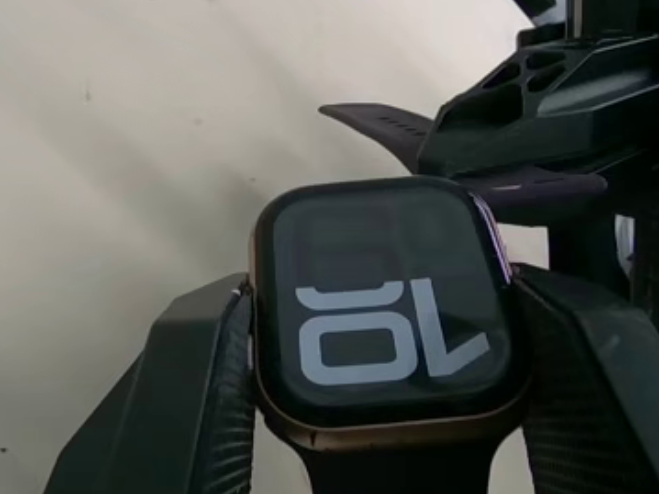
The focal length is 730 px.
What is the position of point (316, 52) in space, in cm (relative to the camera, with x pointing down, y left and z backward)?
(-8.7, 0.7, -32.6)

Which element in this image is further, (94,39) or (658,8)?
(94,39)

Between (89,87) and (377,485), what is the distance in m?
0.161

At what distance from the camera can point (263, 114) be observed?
26.9 centimetres

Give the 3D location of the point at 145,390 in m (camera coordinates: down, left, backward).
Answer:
(0.014, 0.018, -0.069)

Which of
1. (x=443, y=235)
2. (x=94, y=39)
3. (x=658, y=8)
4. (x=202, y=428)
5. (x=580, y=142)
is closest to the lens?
(x=202, y=428)

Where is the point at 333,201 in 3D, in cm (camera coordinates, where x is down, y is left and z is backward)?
(-0.7, 0.0, -10.7)

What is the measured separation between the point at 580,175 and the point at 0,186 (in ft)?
0.429

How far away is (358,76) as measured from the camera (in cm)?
34.5

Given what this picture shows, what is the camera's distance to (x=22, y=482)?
0.142 m

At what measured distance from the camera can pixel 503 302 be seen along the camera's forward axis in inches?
3.68

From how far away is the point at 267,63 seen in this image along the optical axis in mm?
291

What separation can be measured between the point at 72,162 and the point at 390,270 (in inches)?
4.89

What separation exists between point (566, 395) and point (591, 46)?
3.56 inches

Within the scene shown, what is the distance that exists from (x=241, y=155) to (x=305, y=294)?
0.158 metres

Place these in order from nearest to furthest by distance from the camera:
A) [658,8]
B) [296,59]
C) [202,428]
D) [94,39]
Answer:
1. [202,428]
2. [658,8]
3. [94,39]
4. [296,59]

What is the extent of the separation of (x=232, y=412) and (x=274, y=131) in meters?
0.201

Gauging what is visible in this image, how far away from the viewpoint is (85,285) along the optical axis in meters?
0.176

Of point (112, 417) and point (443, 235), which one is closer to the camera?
point (112, 417)

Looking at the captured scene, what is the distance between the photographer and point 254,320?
3.77 inches

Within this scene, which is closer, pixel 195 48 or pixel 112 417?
pixel 112 417

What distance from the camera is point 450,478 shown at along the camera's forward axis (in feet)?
0.299

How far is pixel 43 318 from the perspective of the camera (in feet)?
0.534
